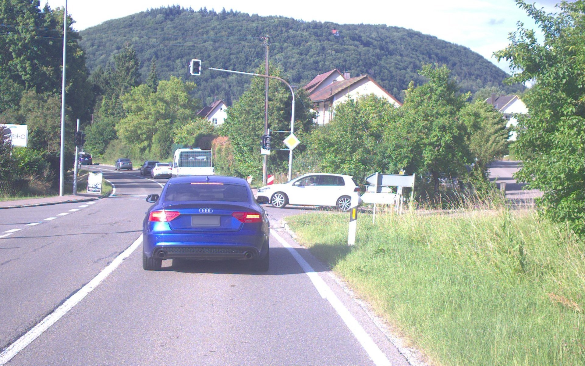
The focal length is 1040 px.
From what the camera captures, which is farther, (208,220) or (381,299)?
(208,220)

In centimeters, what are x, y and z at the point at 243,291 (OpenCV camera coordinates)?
(-58, 137, 1289)

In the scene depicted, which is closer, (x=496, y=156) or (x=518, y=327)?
(x=518, y=327)

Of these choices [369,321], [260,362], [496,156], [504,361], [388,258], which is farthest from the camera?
[496,156]

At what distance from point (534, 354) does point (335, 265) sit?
8.80 meters

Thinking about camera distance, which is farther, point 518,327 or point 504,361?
point 518,327

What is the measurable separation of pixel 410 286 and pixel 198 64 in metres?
38.0

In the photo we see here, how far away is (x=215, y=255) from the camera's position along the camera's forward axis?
1396cm

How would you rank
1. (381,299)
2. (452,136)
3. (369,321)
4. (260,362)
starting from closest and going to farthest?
(260,362)
(369,321)
(381,299)
(452,136)

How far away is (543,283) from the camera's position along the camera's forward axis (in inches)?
455

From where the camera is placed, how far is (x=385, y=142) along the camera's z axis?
4686 cm

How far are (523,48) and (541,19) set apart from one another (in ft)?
2.56

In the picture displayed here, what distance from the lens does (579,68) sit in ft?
50.7

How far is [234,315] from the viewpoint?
10.8m

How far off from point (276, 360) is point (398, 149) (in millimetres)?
37301

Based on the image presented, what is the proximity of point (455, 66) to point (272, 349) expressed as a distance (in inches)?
1536

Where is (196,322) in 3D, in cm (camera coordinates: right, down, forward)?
(-91, 138, 1017)

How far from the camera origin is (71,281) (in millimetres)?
13398

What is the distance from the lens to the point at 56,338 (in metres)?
9.25

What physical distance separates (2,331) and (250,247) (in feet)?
16.4

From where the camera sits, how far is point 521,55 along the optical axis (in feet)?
51.1

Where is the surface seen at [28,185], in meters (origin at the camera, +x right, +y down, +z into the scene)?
(-12.08, 0.30, 48.19)

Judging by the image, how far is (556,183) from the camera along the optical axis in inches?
582
